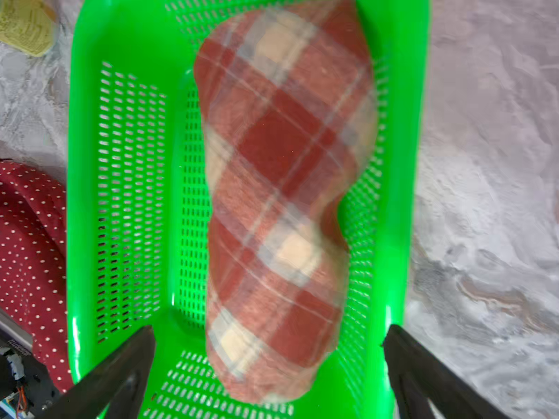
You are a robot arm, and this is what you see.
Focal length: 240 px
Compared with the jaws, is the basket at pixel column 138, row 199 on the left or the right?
left
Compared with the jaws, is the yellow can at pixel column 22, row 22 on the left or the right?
left
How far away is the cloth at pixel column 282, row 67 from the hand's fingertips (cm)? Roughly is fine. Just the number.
15
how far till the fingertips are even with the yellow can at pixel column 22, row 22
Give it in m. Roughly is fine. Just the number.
0.29
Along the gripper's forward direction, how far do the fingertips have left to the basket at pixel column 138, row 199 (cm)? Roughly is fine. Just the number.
16
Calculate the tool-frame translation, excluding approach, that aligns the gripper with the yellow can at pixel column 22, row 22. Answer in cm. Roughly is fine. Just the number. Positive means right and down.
(-30, -15)
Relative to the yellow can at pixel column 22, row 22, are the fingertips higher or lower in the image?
lower
